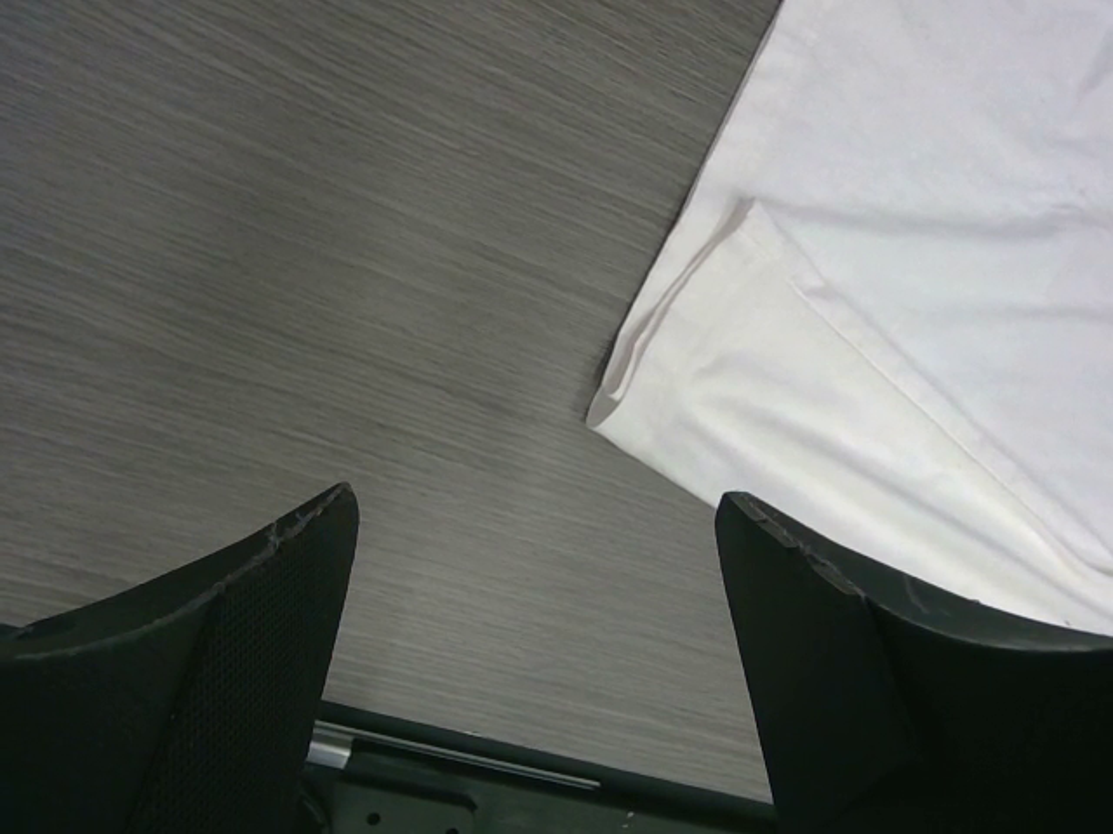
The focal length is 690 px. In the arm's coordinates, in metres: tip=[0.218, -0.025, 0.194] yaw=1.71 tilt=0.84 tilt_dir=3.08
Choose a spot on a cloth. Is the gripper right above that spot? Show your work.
Cloth: pixel (863, 343)
Where the gripper would land: (464, 435)
Gap right in the picture ≈ 0.216 m
Gap up in the picture ≈ 0.047 m
Picture right, in the arm's axes = (cos(yaw), sin(yaw)) = (cos(1.71), sin(1.71)) = (-0.139, 0.990)
Picture up, in the arm's axes = (-sin(yaw), cos(yaw)) = (-0.990, -0.139)
Move = gap right × picture right + gap up × picture up = 0.216 × (-0.139, 0.990) + 0.047 × (-0.990, -0.139) = (-0.077, 0.207) m
Goal = tip + move = (0.218, -0.025) + (-0.077, 0.207) = (0.141, 0.182) m
Distance to move = √((-0.077)² + 0.207²) = 0.221 m
Lined up (within 0.02 m)? 0.221 ≥ 0.02, so no
